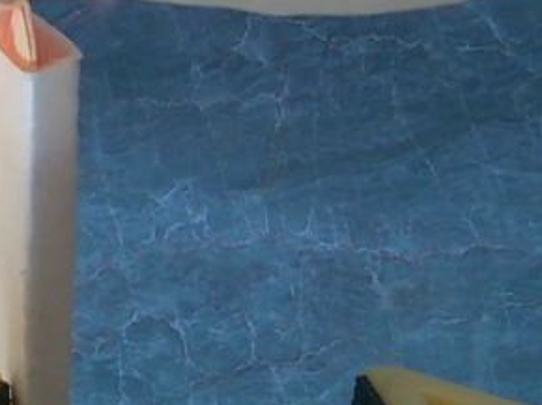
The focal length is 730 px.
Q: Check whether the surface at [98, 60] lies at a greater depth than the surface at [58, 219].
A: Yes.
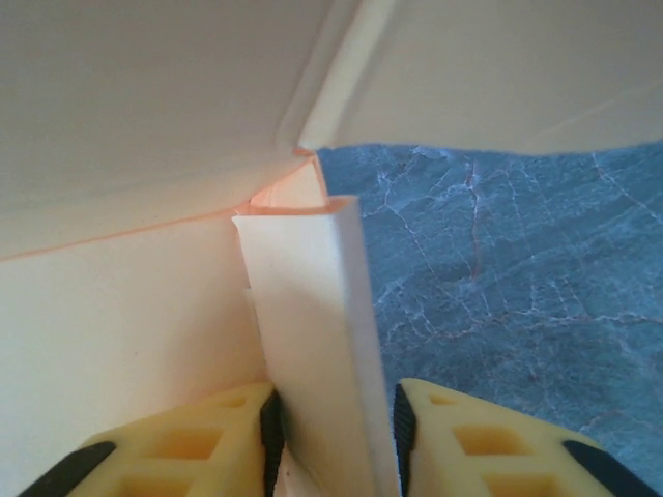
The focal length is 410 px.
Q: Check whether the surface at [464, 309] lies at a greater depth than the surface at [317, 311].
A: Yes.
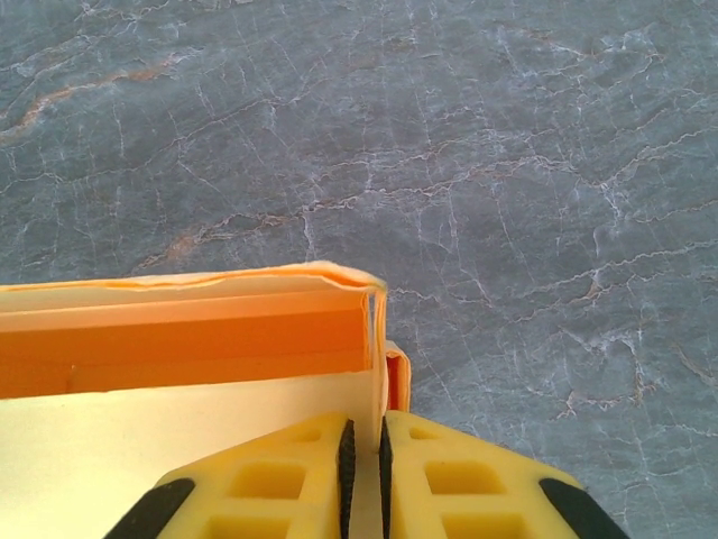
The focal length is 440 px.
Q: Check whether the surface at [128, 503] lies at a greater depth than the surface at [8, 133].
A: No.
